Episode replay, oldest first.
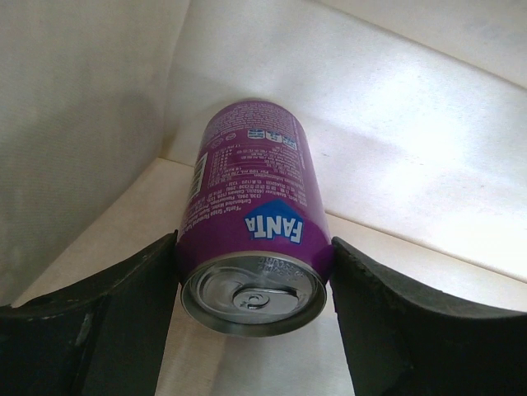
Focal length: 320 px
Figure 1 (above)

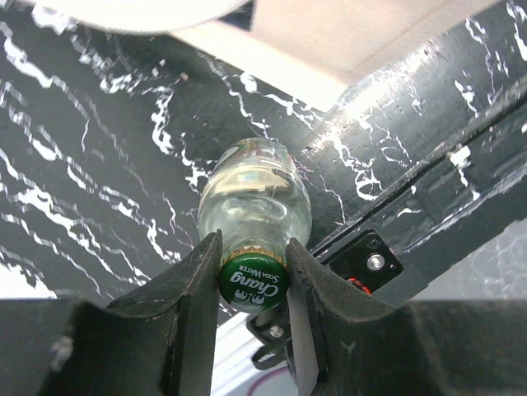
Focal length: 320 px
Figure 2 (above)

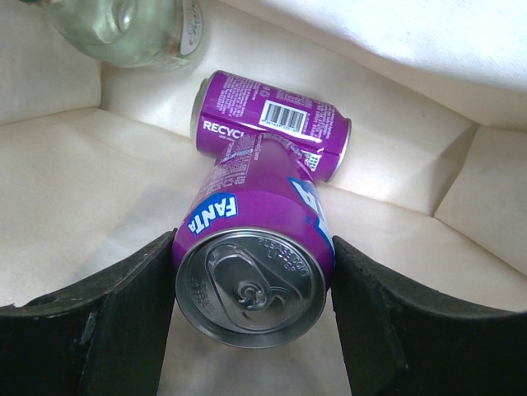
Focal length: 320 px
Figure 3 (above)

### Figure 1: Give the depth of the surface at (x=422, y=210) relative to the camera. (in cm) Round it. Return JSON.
{"value_cm": 21}

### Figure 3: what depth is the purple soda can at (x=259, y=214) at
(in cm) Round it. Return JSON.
{"value_cm": 11}

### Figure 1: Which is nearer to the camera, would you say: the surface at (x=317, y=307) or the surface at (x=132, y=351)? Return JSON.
{"value": "surface at (x=132, y=351)"}

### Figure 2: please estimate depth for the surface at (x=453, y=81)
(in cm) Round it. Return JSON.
{"value_cm": 32}

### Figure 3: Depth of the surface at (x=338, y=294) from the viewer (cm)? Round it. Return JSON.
{"value_cm": 13}

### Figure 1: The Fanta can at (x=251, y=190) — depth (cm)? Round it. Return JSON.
{"value_cm": 12}

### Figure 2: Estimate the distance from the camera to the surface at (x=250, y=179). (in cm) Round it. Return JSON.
{"value_cm": 16}

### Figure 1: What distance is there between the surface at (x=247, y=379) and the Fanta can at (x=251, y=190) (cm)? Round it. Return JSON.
{"value_cm": 8}

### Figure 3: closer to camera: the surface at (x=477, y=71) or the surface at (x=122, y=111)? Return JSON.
{"value": "surface at (x=477, y=71)"}

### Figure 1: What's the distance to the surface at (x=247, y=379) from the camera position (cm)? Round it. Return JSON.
{"value_cm": 13}

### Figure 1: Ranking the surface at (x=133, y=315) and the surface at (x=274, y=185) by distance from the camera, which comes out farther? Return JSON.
{"value": "surface at (x=274, y=185)"}

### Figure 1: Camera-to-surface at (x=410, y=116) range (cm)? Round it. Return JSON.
{"value_cm": 19}

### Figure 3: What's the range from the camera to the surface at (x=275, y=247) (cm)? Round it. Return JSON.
{"value_cm": 11}

